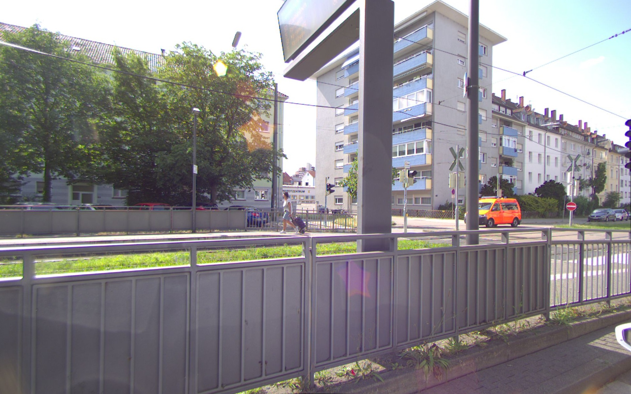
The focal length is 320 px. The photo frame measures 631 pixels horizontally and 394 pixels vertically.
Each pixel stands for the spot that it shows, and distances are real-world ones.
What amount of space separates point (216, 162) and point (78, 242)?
1621cm

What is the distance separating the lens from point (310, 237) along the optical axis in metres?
12.2

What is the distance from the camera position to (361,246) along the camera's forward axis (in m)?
10.8

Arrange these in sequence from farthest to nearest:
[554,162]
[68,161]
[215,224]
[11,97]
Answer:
[554,162]
[68,161]
[11,97]
[215,224]

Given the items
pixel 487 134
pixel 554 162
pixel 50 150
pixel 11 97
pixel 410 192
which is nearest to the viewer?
pixel 50 150

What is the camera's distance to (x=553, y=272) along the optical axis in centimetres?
617

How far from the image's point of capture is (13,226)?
33.0ft

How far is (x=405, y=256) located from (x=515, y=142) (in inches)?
2021

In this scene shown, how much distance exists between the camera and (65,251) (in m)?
8.71

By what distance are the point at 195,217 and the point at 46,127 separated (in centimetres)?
1385

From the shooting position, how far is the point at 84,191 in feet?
105

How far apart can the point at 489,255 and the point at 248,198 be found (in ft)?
109

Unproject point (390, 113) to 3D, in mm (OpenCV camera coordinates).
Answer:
(591, -668, 2615)

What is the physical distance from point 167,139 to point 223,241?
13.7 m

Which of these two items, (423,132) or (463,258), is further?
(423,132)

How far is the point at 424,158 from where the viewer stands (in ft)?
118

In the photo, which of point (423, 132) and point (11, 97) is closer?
point (11, 97)

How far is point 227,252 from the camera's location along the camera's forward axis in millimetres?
9059

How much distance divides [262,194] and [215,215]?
1276 inches

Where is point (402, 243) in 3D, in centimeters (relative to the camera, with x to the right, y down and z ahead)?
(285, 143, 1095)

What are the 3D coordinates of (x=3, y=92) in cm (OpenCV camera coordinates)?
(-1687, -551, 1738)

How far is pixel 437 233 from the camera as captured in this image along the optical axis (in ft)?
8.82

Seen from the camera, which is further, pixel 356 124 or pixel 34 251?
pixel 34 251
